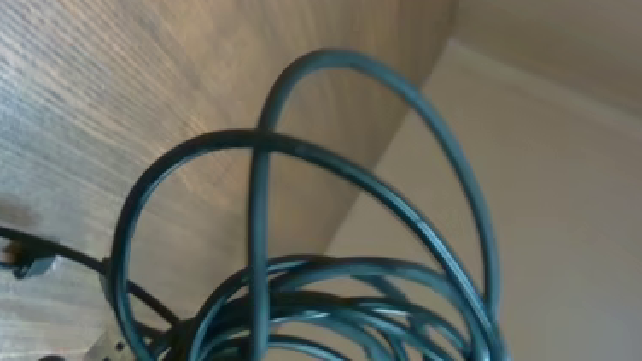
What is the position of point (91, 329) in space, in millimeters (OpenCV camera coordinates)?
(-139, 91, 319)

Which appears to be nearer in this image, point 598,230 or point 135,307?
point 135,307

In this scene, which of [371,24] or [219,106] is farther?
[371,24]

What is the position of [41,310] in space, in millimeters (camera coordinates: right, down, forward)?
(-143, 67, 265)

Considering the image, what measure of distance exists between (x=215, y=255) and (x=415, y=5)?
347 mm

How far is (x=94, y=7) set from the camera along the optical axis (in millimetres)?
204

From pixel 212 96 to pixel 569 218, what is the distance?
0.626 m

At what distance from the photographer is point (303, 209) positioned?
60.4 cm

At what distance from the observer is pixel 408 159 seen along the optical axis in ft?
2.782

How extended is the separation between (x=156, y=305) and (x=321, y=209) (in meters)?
0.330

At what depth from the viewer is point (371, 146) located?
0.748m

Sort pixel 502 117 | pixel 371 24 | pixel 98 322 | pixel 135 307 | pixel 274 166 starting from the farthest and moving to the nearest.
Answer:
pixel 502 117 → pixel 371 24 → pixel 274 166 → pixel 135 307 → pixel 98 322

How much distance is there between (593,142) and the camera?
81.8cm

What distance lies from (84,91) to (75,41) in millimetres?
24

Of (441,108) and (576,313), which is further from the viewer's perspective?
(441,108)

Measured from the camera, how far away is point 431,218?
0.819 metres

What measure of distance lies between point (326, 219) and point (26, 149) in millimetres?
544

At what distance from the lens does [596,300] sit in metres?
0.763

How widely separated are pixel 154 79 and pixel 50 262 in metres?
0.101

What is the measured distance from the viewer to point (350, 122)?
60.0cm

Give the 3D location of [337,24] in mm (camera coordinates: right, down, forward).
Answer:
(11, -120, 436)

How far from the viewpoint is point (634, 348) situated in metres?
0.744

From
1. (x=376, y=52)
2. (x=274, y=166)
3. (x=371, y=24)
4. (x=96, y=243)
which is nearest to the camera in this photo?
(x=96, y=243)
